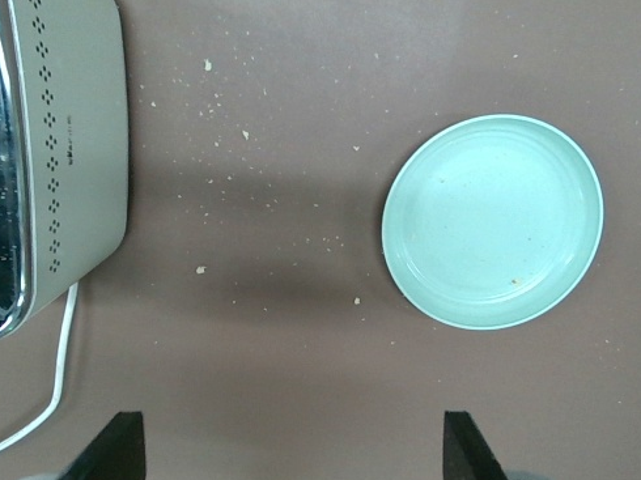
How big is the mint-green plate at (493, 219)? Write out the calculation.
Real size ≈ 20.0 cm
Edge pixels: (382, 222), (602, 222)
Size in the image = 602 − 382 = 220 px
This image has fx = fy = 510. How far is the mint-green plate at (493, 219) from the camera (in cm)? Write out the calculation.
Distance = focal length × real size / size in the image = 510 × 20.0 / 220 = 46.4 cm
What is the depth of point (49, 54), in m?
0.295
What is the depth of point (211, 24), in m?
0.421
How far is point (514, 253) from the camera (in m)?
0.477
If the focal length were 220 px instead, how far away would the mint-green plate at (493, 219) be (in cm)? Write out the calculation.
Distance = focal length × real size / size in the image = 220 × 20.0 / 220 = 20.0 cm
